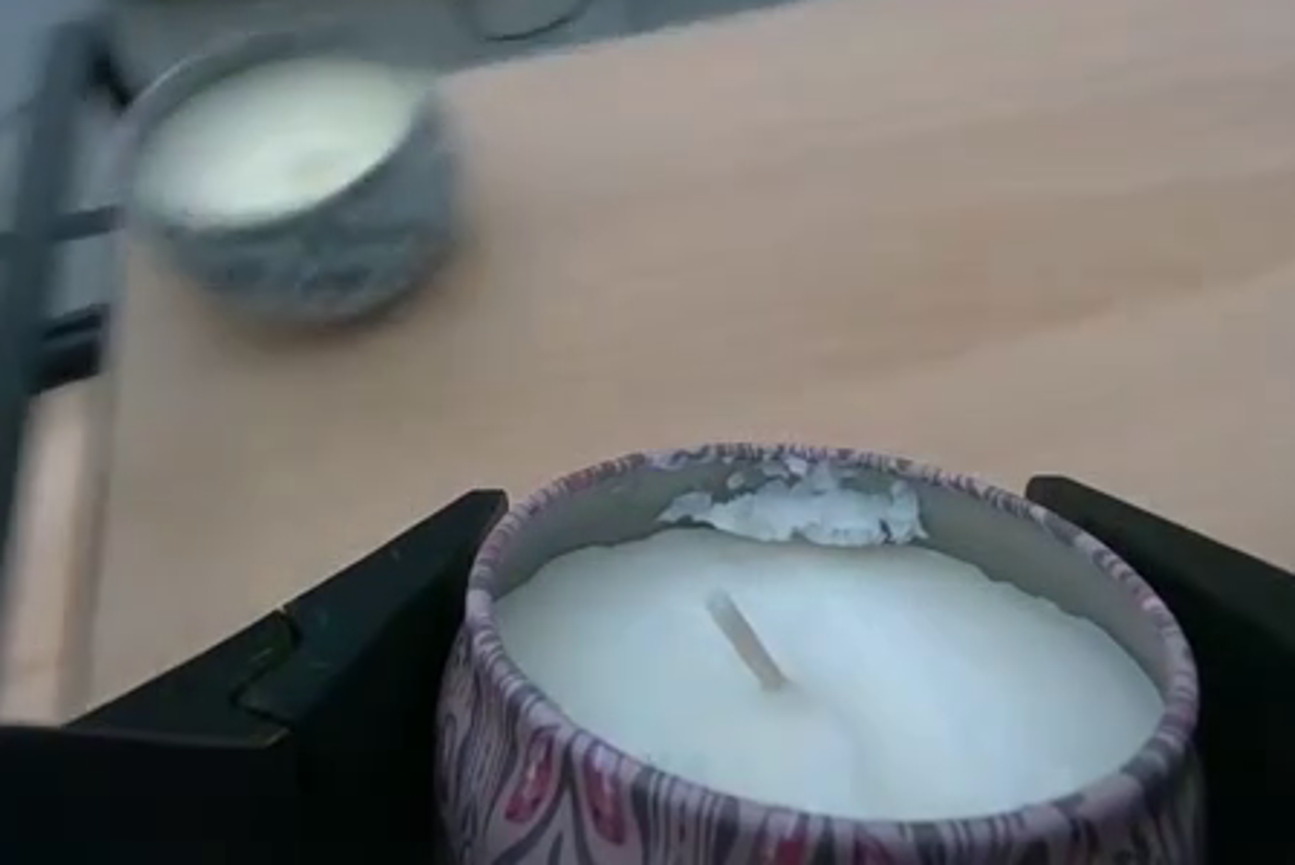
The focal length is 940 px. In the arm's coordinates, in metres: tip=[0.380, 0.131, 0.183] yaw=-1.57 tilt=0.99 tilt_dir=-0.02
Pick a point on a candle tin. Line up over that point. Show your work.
Candle tin: pixel (816, 649)
Where the gripper would land: (758, 517)
Gap right in the image ≈ 0.002 m
Gap up in the image ≈ -0.022 m
Image right, in the arm's axes = (cos(yaw), sin(yaw)) = (cos(-1.57), sin(-1.57)) = (0.001, -1.000)
Image up, in the arm's axes = (-sin(yaw), cos(yaw)) = (1.000, 0.001)
Move = gap right · image right + gap up · image up = 0.002 · (0.001, -1.000) + (-0.022) · (1.000, 0.001) = (-0.022, -0.002) m
New position = tip + move = (0.380, 0.131) + (-0.022, -0.002) = (0.358, 0.129) m
Distance to move = √((-0.022)² + (-0.002)²) = 0.022 m
Lined up before moving (within 0.02 m)? 0.022 ≥ 0.02, so no
